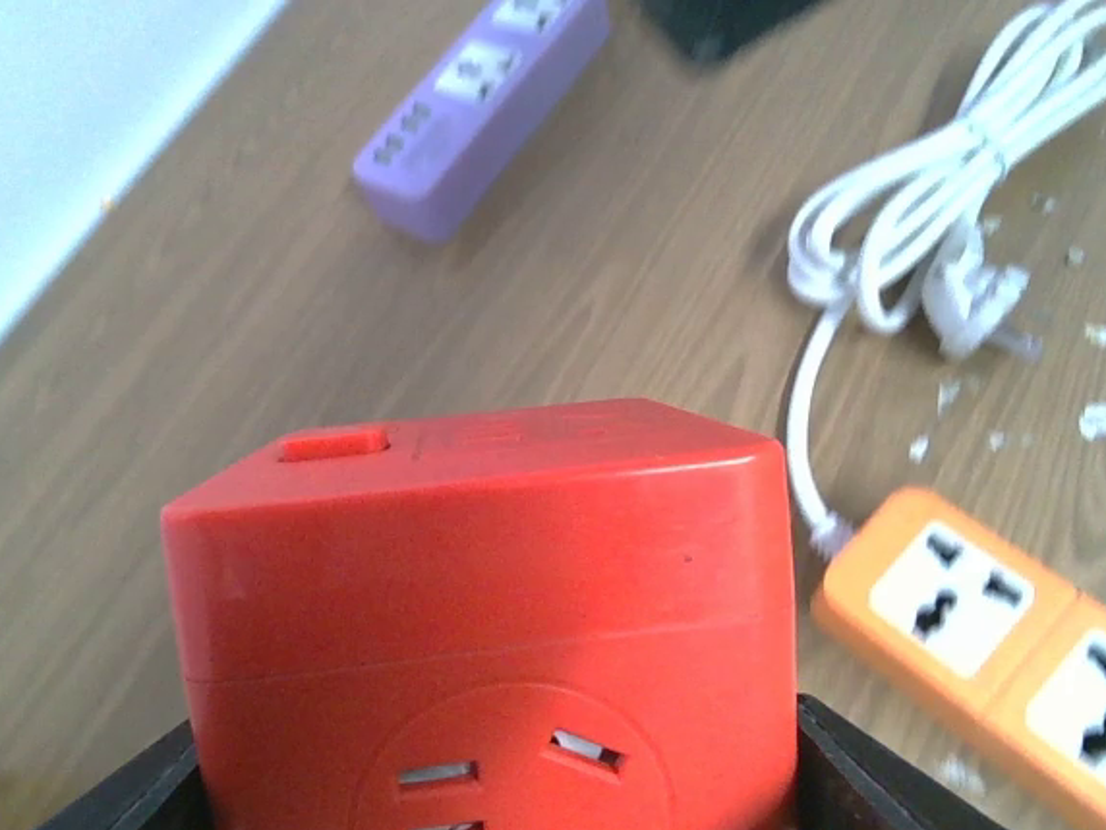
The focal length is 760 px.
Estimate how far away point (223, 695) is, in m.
0.067
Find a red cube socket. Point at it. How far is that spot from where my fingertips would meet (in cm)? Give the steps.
Where the fingertips would meet: at (519, 744), depth ≈ 9.5 cm
Red cube socket: at (488, 647), depth ≈ 6.8 cm
Forward = object depth - fingertip depth = 6.8 - 9.5 = -2.7 cm
Right of the fingertips ≈ -0.3 cm
Down from the fingertips ≈ -1.9 cm
Total distance = √(forward² + right² + down²) = √((-2.7)² + (-0.3)² + (-1.9)²) = 3.3 cm
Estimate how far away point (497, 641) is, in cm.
6.8
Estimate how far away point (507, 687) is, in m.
0.068
